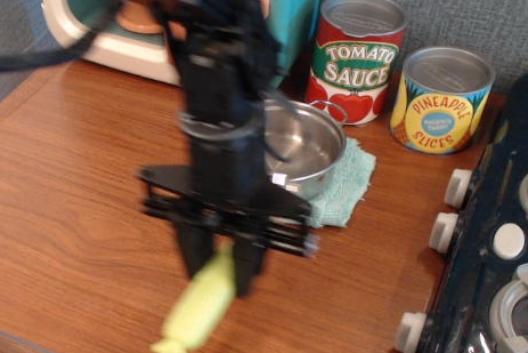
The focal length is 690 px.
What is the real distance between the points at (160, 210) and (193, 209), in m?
0.022
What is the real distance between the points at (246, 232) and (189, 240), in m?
0.037
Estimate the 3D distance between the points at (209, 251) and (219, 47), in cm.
13.2
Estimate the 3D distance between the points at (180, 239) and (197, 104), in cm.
8.7
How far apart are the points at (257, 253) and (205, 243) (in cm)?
4.3
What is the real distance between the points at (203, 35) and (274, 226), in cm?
10.7
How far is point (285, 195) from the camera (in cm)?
36.8
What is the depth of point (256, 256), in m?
0.378
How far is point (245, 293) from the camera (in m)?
0.399
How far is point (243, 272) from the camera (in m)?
0.388
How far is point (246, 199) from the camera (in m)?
0.368
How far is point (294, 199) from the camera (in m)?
0.365
